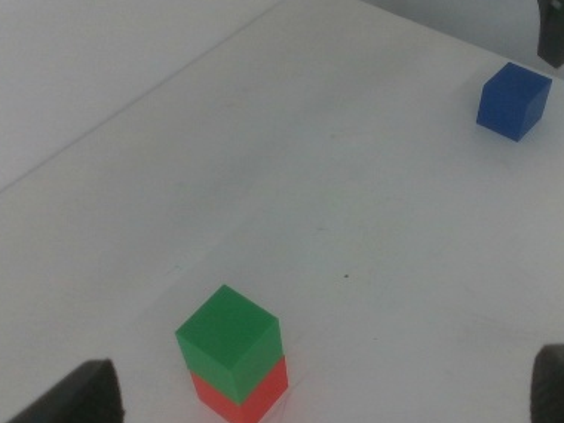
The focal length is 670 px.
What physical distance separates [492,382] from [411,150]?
282 millimetres

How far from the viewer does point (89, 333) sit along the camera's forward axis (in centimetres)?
61.8

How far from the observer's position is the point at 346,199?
684 mm

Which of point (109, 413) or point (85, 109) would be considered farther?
point (85, 109)

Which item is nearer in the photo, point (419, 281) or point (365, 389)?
point (365, 389)

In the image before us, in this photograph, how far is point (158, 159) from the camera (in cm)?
76.1

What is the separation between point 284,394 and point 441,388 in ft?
0.411

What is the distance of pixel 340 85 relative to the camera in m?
0.812

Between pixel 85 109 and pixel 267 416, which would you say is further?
pixel 85 109

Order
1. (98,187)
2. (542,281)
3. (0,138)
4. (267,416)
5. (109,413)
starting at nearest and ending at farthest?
(109,413) < (267,416) < (542,281) < (0,138) < (98,187)

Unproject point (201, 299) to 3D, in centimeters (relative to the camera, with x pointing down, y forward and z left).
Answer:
(8.2, 62.8, 7.5)

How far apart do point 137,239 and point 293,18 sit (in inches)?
16.03

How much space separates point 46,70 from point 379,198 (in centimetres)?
34.2

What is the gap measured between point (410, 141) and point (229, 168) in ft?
0.654

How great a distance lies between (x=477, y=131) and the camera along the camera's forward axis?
723 mm

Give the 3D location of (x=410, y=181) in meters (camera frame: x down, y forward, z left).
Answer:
(-0.030, 0.686, -0.132)

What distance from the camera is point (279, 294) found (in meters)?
0.614

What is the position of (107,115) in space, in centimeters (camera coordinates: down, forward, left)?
(-10.4, 73.8, 18.7)

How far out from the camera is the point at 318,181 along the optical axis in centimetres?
70.7

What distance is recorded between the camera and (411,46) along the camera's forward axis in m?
0.846

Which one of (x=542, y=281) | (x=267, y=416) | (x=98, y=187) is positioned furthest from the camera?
(x=98, y=187)

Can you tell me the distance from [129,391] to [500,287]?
0.331 meters

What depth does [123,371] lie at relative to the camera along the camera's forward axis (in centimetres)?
58.4
